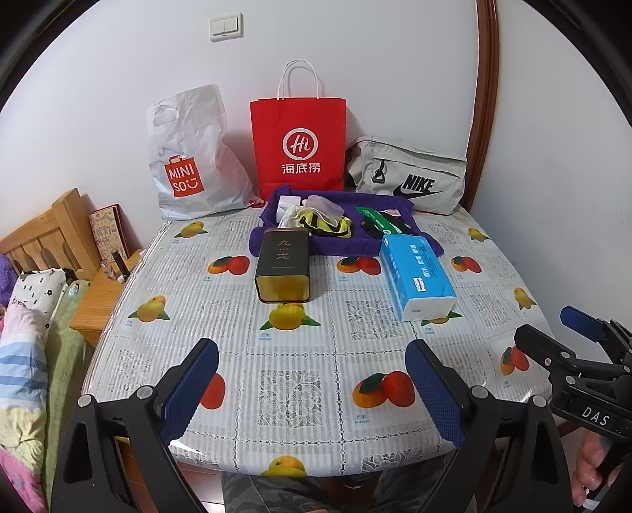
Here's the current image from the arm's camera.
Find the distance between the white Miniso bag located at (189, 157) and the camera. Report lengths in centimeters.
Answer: 43.1 centimeters
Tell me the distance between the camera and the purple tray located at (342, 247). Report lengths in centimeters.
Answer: 45.4 centimeters
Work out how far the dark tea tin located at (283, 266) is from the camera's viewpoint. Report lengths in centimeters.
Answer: 35.2 centimeters
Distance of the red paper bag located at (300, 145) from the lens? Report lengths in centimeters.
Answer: 53.2 centimeters
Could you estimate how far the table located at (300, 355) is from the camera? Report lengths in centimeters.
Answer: 31.5 centimeters
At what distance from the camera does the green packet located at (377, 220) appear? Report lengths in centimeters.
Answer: 49.9 centimeters
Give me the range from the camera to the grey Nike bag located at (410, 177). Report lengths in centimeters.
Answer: 55.7 centimeters
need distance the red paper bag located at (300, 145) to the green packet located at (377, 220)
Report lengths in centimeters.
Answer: 26.2 centimeters
